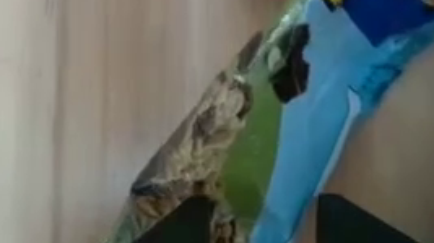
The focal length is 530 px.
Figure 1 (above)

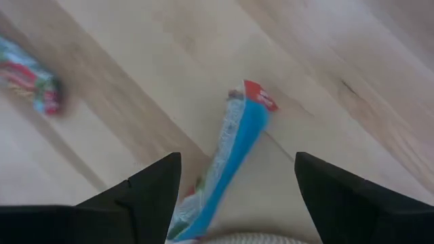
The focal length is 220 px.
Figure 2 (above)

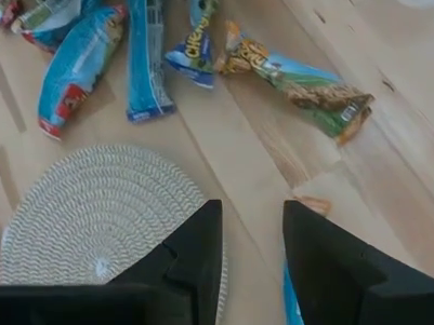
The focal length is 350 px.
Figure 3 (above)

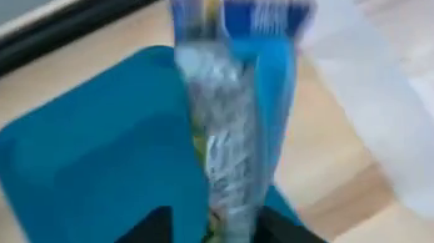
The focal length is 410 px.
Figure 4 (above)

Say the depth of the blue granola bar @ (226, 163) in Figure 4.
About 95 millimetres
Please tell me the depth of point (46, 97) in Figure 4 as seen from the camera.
About 297 millimetres
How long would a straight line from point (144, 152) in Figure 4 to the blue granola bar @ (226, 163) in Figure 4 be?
About 180 millimetres
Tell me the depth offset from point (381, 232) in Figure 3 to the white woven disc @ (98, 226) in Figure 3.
About 43 millimetres
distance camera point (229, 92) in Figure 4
About 94 millimetres
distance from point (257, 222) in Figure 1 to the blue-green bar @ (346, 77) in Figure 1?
About 31 millimetres
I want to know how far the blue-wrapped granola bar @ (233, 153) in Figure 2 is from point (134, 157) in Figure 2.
About 97 millimetres
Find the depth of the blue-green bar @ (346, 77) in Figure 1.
About 94 millimetres
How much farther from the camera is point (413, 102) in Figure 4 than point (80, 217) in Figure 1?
186 millimetres
